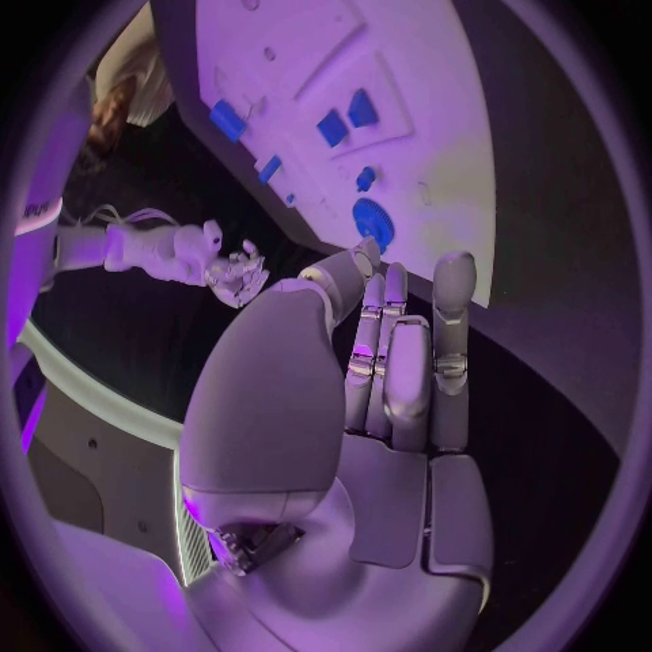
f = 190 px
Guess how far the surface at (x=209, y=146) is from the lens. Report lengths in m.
0.420 meters
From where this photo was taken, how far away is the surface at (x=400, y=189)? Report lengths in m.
0.149 meters
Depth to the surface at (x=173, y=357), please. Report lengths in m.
1.006 meters
